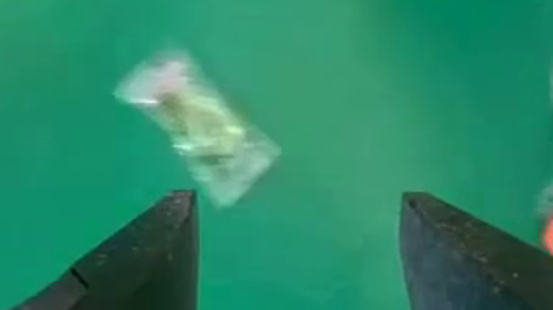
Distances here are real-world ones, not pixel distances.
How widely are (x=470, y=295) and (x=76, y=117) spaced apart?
26.4 cm

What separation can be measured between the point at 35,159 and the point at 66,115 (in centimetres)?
2.7

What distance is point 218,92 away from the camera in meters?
0.309

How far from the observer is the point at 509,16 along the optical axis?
12.16 inches

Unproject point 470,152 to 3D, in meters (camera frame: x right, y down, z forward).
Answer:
(0.089, -0.002, 0.294)

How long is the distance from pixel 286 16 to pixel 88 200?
0.134 metres

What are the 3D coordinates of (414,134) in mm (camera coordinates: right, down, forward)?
(64, -10, 298)

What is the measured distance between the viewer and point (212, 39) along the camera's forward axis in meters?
0.316

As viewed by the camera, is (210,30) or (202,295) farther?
(210,30)

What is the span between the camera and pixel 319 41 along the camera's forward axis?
31.2 cm

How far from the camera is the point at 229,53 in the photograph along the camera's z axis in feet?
1.029

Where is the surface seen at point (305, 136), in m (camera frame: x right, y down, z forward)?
(0.013, -0.009, 0.301)

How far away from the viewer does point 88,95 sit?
1.029 ft

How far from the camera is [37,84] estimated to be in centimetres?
31.7

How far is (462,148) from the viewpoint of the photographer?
0.295 metres

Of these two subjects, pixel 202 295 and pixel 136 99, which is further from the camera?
pixel 136 99

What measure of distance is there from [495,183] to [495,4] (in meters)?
0.089

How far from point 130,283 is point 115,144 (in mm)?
245

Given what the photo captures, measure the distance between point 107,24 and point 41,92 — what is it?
0.160ft

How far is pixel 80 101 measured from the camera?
12.34 inches
